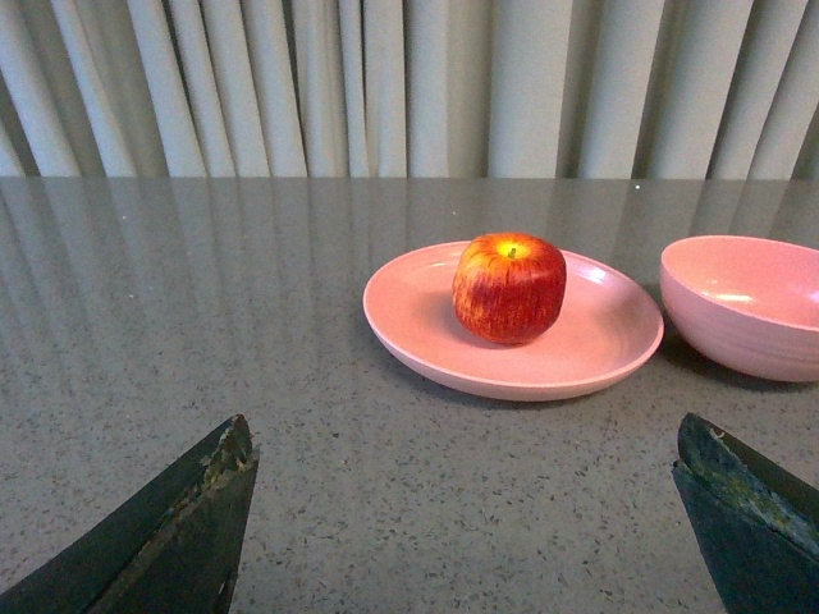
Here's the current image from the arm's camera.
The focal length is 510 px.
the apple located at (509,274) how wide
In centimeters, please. Around 6.6 cm, I'd say.
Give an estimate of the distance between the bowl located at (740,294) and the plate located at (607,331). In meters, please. That's roughly 0.115 m.
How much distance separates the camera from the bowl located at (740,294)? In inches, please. Its depth is about 14.6 in.
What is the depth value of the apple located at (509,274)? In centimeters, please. It's 29.4 cm away.
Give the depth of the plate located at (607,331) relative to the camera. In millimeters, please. Its depth is about 344 mm.
